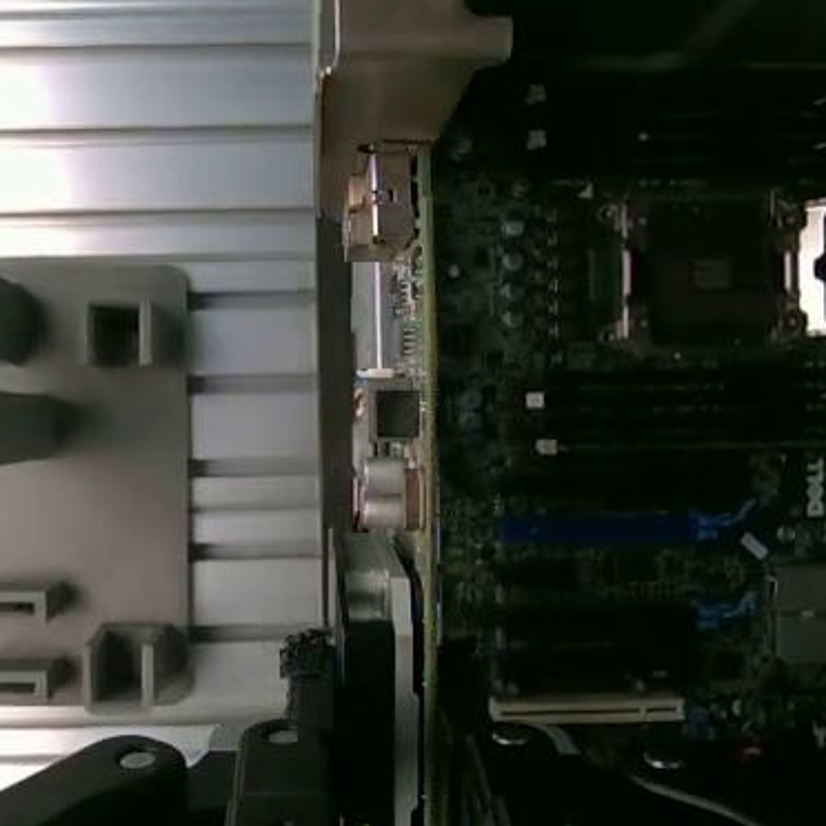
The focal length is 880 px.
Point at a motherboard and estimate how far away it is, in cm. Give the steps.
Location: (729, 476)
Edge pixels: (730, 78), (730, 736)
Size in the image = 736 - 78 = 658 px
Real size ~ 30.4 cm
Depth = focal length * real size / size in the image = 880 * 30.4 / 658 = 40.7 cm
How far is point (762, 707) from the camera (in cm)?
40.6
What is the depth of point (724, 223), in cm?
40.0
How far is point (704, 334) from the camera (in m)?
0.40
